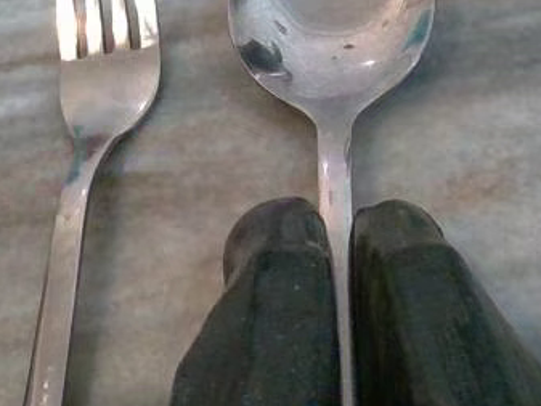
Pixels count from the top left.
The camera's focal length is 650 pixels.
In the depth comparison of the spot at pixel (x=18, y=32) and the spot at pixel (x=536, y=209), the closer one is the spot at pixel (x=536, y=209).
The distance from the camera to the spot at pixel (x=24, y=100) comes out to 12.8 centimetres.
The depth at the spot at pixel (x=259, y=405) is 6.0 centimetres.
